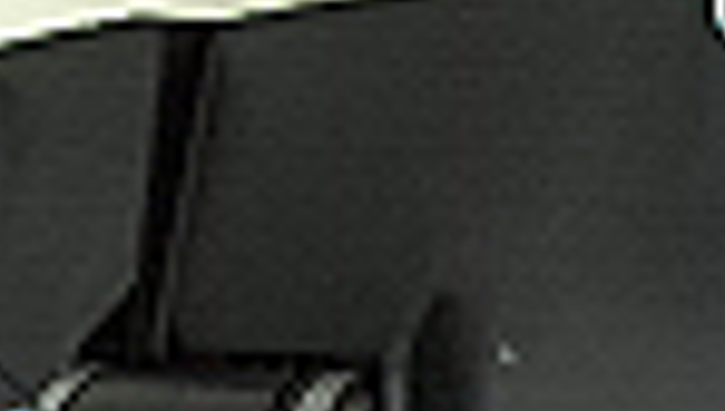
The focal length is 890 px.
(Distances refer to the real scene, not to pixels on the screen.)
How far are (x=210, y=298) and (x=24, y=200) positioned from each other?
0.154 meters

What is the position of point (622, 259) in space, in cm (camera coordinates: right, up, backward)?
(12.5, -2.6, -42.3)

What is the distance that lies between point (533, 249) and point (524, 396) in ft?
0.240

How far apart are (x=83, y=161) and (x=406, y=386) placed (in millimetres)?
295

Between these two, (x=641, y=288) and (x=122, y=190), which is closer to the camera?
(x=641, y=288)

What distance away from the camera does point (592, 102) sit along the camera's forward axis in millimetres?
446

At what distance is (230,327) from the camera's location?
1.780 ft

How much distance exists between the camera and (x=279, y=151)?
0.573m

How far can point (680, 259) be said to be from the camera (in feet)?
1.356

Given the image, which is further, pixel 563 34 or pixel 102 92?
pixel 102 92

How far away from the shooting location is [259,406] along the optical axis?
39.2 cm

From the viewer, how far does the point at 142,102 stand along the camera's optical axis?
584 mm

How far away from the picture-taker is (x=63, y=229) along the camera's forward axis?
58.3 centimetres

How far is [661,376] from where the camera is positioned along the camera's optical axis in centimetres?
40.3

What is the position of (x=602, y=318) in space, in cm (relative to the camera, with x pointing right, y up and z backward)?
(11.5, -5.4, -41.9)

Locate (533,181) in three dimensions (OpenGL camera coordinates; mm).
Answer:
(86, 12, -447)

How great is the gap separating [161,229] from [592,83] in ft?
0.921

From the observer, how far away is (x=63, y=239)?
58.1 cm

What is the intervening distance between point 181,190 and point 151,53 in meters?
0.091

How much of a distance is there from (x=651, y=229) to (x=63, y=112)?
15.55 inches
